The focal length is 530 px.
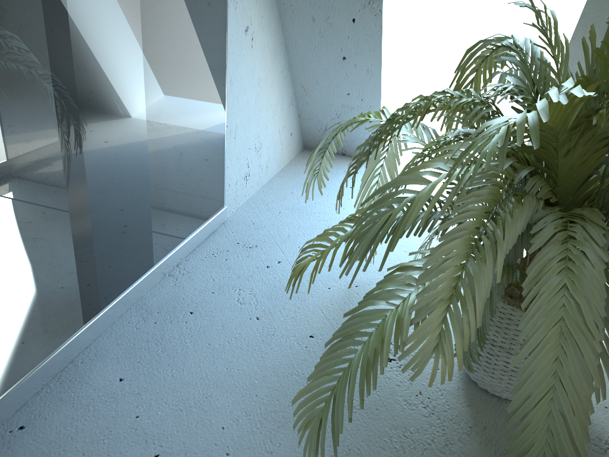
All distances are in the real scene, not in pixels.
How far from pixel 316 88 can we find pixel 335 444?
1.87m

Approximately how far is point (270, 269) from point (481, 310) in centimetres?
97

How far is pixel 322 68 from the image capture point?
91.1 inches

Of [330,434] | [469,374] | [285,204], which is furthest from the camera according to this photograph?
[285,204]

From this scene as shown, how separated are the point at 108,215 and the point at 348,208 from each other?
1.13m

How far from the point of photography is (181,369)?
1276 millimetres

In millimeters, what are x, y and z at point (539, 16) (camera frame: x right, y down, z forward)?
(467, -421, 1047)

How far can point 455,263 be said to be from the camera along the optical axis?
2.78 ft

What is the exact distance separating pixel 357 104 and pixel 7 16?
5.70 ft

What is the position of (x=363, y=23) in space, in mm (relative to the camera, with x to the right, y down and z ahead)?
(229, -791, 2037)

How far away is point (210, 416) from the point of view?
1154mm

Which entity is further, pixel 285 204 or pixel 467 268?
pixel 285 204

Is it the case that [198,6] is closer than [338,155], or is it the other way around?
[198,6]

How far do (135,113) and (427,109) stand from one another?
728 mm

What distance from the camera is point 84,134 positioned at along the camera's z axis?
1.15 m

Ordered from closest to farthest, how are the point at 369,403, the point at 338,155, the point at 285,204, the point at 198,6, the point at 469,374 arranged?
the point at 369,403
the point at 469,374
the point at 198,6
the point at 285,204
the point at 338,155

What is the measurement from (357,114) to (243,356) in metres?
1.52

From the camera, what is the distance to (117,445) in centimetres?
107

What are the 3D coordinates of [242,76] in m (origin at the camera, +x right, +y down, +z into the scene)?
(-0.22, -0.55, 1.90)

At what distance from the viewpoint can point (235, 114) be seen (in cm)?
191

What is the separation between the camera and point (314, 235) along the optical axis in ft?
6.45

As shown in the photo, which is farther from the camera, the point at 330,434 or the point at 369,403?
the point at 369,403

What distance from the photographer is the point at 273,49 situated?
2137 mm
